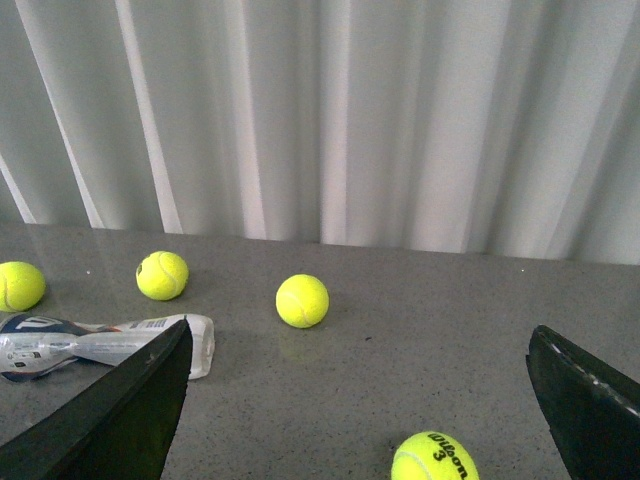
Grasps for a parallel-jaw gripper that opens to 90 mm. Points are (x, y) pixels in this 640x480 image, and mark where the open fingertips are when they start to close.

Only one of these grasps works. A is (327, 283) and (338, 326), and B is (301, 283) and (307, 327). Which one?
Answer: B

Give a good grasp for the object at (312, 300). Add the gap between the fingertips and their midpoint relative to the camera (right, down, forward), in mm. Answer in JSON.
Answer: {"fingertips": [[272, 301], [333, 303]], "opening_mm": 79, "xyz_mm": [-23, 74, 513]}

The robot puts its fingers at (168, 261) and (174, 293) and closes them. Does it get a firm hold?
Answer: Yes

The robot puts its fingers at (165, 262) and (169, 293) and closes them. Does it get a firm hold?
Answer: Yes

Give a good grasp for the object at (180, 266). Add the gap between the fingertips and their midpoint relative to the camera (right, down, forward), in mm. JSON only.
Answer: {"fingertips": [[130, 279], [189, 280]], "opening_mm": 84, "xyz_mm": [-224, 49, 555]}

